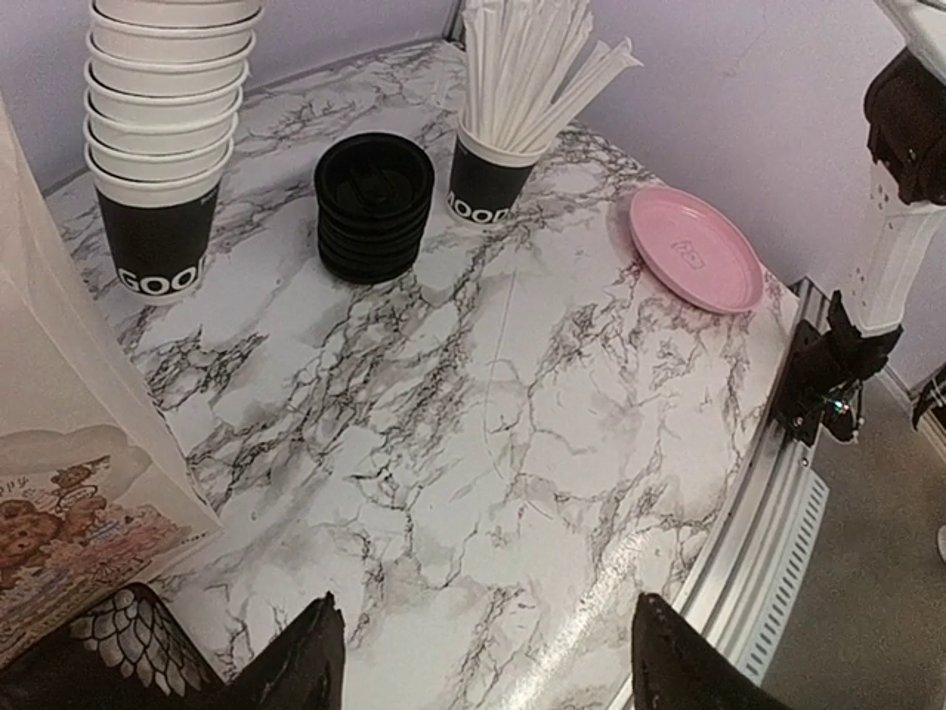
side shift to align with the dark lid at (x=373, y=176): Left: 86 millimetres.
side shift to align with the white paper bag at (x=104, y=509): Left: 170 millimetres.
side shift to align with the cup at (x=488, y=176): Right: 3 millimetres.
fingers to the dark lid at (x=373, y=176) forward along the gripper's axis: 328 millimetres.
gripper advance to level with the cup at (x=488, y=176): 393 millimetres.
the white paper bag ahead of fingertips along the gripper's axis: 68 millimetres.
the dark lid at (x=373, y=176) up/down offset (gripper frame): Up: 69 millimetres.
